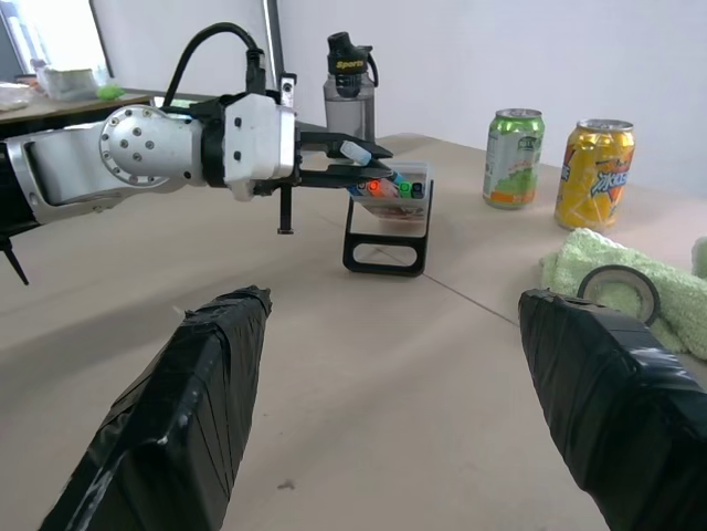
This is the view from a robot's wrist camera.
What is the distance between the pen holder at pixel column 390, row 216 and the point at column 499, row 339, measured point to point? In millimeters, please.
167mm

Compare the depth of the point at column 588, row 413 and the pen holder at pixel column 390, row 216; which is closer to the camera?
the point at column 588, row 413

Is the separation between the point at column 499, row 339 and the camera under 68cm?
yes

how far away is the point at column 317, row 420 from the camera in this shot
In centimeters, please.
26.0cm

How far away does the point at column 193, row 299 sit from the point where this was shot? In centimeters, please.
38.5cm

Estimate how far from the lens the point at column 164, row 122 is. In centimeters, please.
29.5cm

